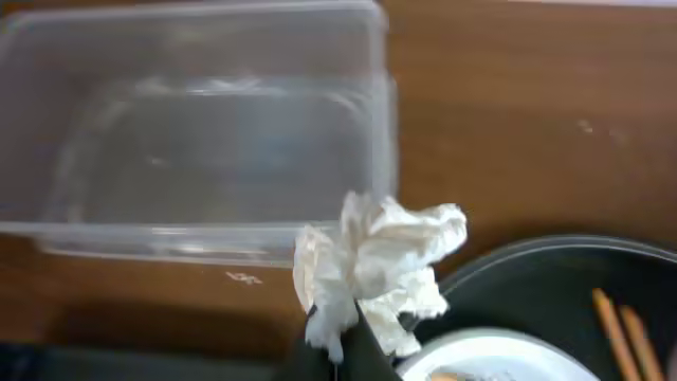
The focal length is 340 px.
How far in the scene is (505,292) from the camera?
10.76 inches

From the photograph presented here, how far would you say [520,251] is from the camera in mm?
275

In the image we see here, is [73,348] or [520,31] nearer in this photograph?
[73,348]

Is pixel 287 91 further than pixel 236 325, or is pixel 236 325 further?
pixel 287 91

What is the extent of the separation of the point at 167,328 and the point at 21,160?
0.714 feet

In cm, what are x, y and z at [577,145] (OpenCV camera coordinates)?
(22.1, -4.3, 31.7)

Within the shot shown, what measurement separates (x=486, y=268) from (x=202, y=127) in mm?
300

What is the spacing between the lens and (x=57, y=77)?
36.0 cm

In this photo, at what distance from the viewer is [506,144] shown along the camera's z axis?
1.059 ft

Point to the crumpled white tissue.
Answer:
(377,264)

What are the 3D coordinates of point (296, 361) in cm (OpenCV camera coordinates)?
(-0.8, 3.0, 6.1)

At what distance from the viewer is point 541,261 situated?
0.915ft

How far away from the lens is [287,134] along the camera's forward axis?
0.34 meters

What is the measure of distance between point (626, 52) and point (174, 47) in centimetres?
47.0

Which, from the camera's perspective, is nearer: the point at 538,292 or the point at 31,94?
the point at 538,292

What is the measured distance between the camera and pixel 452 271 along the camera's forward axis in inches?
11.04

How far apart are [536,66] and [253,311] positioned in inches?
14.31

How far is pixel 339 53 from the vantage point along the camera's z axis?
1.120ft
